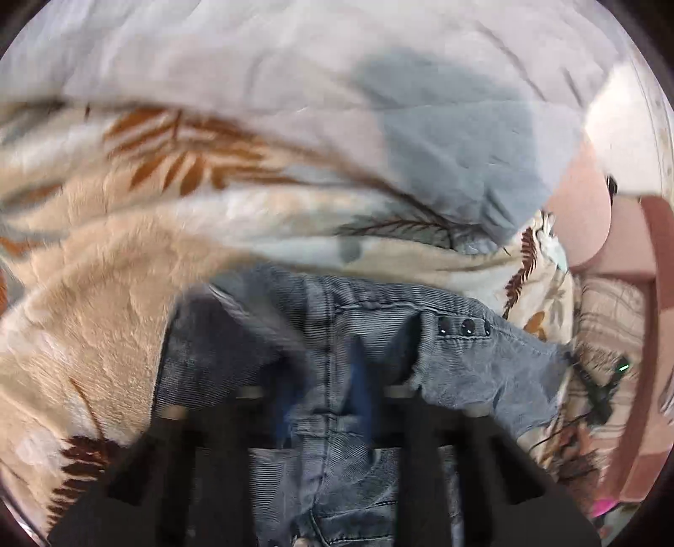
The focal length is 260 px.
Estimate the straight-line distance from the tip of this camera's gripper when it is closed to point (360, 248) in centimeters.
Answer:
6.9

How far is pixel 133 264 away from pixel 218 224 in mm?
52

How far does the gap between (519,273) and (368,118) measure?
1.036 ft

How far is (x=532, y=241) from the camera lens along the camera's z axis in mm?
338

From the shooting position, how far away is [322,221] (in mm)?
157

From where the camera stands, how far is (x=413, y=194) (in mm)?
145

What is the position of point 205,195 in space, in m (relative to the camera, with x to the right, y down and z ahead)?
(-0.064, -0.043, 0.124)

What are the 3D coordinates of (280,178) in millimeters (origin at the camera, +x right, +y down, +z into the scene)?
(-27, -58, 148)

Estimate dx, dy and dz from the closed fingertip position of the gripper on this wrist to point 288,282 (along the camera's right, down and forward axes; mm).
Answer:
(-19, -31, 4)

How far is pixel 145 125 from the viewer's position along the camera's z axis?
0.111 meters

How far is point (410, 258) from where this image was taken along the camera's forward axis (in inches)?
7.41

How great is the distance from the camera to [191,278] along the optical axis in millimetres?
123

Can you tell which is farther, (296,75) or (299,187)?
(299,187)

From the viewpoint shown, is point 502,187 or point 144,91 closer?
point 144,91

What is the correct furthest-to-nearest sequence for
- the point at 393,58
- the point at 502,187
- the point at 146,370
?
the point at 502,187
the point at 146,370
the point at 393,58

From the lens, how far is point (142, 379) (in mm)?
101

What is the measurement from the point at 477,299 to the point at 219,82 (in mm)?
271

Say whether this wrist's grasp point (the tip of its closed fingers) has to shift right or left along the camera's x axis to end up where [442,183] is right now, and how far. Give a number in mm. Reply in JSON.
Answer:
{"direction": "right", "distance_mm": 67}

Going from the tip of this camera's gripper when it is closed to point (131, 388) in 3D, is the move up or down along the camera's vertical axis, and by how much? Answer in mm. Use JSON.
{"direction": "down", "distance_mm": 23}

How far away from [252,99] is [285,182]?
0.058 m

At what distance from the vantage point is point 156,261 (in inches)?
4.52

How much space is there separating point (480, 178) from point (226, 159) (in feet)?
0.496

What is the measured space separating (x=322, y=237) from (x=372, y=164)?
0.054 metres

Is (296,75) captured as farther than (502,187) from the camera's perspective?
No

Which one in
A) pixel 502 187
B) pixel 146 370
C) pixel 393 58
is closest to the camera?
pixel 393 58

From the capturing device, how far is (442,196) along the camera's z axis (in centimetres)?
13.8

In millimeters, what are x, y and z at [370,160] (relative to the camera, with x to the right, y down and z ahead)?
(24, -61, 127)
